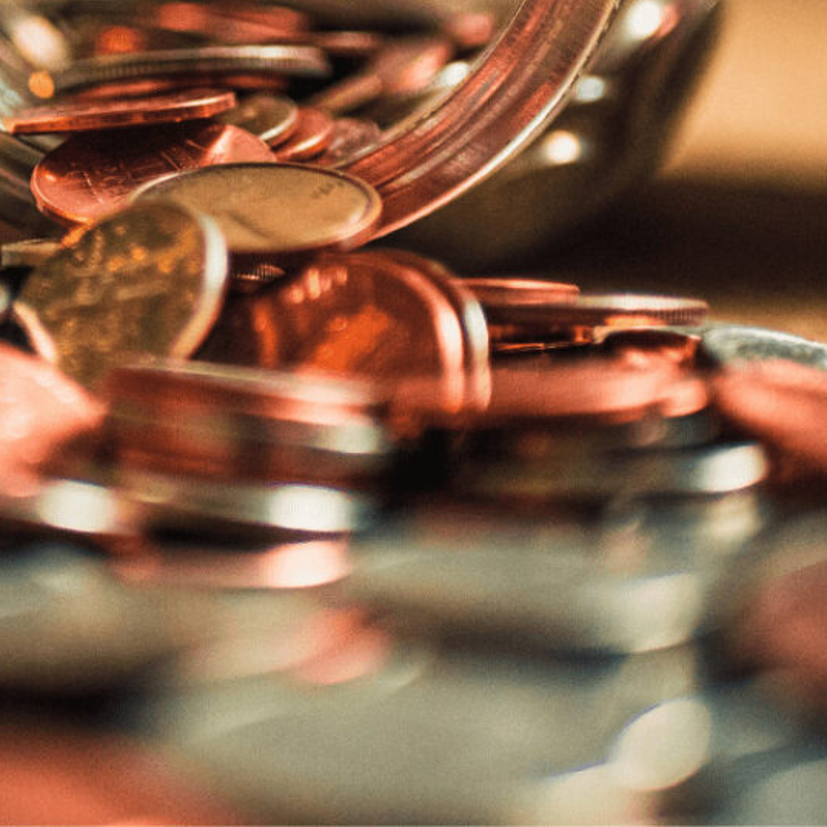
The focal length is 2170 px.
The estimate for the length of the tilted coin near 185,63 is 1 in.
The distance from the camera to the tilted coin near 185,63 comes out to 7 in.
The camera is separated from the silver coin near 533,590 by 5 in.
Relative to the camera, the coin with embossed design near 133,165 sits at a depth of 7 in.
